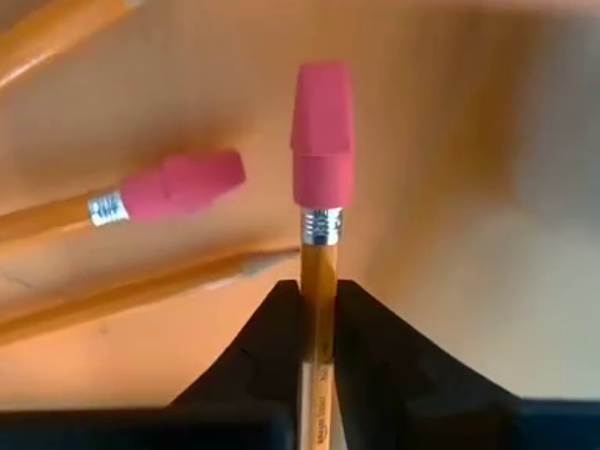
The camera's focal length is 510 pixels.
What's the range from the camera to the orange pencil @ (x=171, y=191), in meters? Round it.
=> About 0.10 m
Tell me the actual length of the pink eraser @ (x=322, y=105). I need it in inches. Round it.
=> About 1 in
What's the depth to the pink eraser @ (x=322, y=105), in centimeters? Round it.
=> About 8 cm
